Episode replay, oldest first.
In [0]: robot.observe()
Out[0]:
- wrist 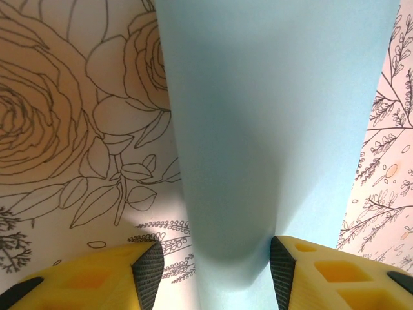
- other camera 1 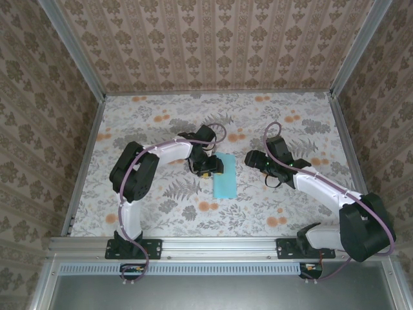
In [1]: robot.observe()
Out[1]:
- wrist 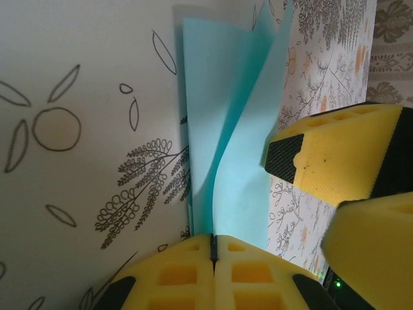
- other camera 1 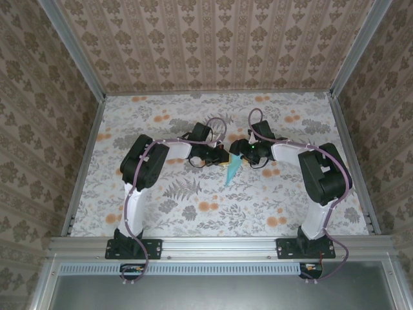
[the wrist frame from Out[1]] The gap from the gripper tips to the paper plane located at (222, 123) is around five centimetres.
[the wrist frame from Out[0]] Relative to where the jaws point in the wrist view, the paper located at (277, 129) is four centimetres up.
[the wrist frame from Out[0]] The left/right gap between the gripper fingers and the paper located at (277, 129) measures two centimetres right.
